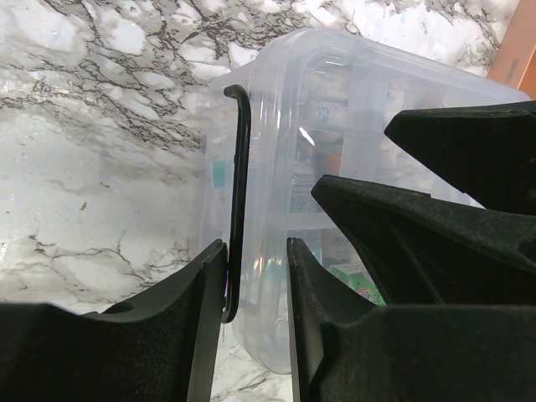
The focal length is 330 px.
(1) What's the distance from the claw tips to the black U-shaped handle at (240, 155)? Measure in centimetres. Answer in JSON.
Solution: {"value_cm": 4.2}
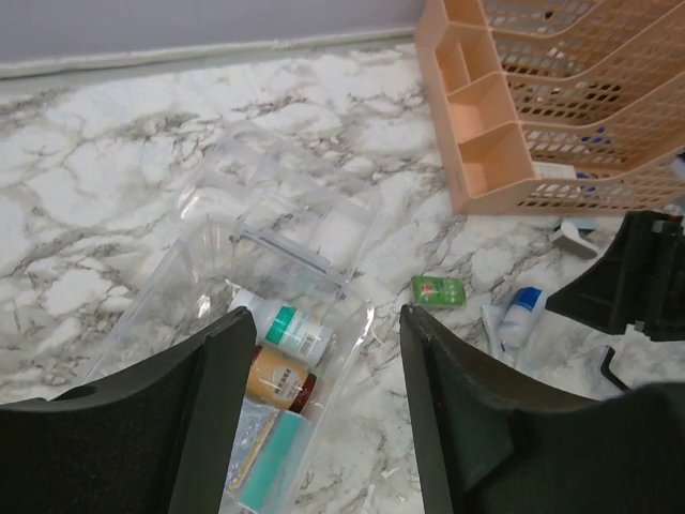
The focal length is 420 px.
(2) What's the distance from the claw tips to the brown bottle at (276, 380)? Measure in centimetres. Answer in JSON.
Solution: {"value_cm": 24.6}
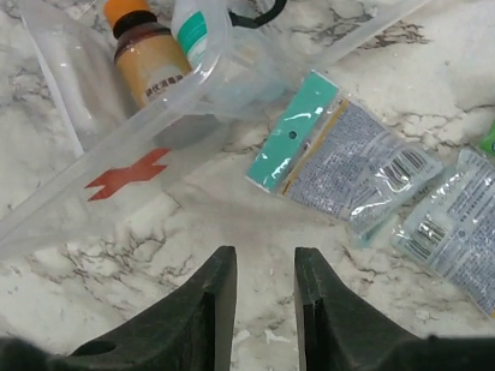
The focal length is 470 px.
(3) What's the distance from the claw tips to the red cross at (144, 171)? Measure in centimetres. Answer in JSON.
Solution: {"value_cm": 15.6}
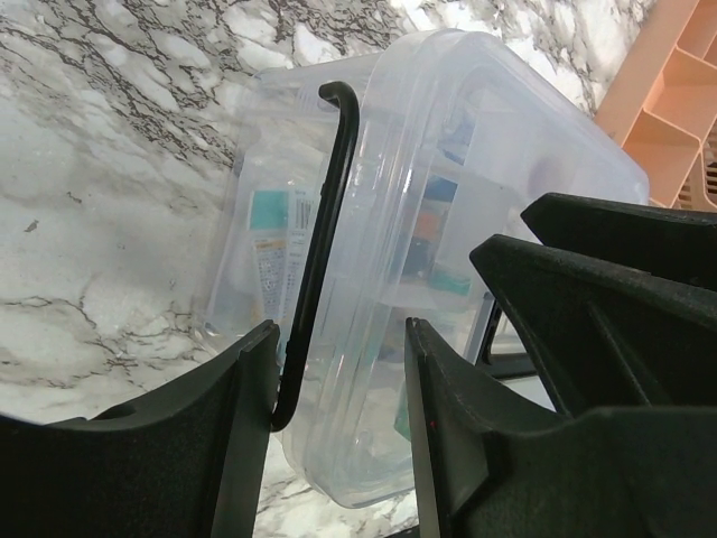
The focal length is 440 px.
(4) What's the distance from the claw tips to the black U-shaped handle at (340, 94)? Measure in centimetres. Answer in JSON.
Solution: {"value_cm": 7.4}
